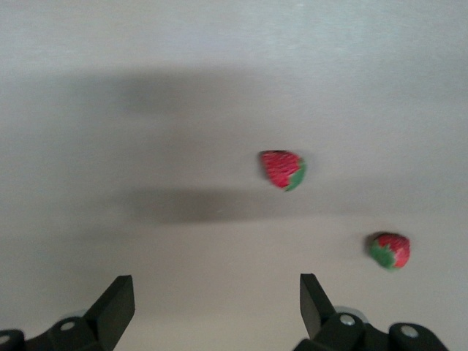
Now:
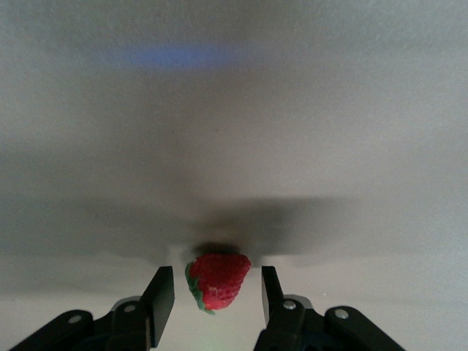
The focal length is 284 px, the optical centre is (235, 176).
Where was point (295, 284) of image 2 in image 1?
[430, 258]
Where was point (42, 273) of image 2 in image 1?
[268, 256]
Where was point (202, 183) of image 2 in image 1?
[390, 185]
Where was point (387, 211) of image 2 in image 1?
out of view
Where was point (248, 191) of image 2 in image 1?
[414, 189]
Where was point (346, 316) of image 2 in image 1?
on the gripper
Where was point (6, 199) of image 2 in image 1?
[277, 199]
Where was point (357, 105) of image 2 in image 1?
out of view
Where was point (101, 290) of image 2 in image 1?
[300, 270]
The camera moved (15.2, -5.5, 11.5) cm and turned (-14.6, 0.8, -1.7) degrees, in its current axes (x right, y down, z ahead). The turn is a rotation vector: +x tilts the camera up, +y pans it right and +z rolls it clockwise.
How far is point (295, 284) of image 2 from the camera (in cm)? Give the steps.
Match in image 1: (430, 258)
Lens distortion: small
With the camera's turn undone = (430, 258) rotated by (14.6, -0.8, 1.7) degrees = (415, 188)
Parallax in x = 415 − 295 = 120 px
Pixels from centre = 415 − 235 = 180 px
Depth = (focal length × move right − pixels from centre × move ahead) ÷ parallax = (284 × 15.2 − 180 × 11.5) ÷ 120 = (4316.8 − 2070) ÷ 120 = 2246.8 ÷ 120 = 18.7 cm
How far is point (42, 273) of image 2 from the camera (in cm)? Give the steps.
Match in image 1: (268, 256)
Lens distortion: small
With the camera's turn undone = (268, 256) rotated by (14.6, -0.8, 1.7) degrees = (262, 182)
Parallax in x = 262 − 42 = 220 px
Pixels from centre = 262 − 235 = 27 px
Depth = (focal length × move right − pixels from centre × move ahead) ÷ parallax = (284 × 15.2 − 27 × 11.5) ÷ 220 = (4316.8 − 310.5) ÷ 220 = 4006.3 ÷ 220 = 18.2 cm
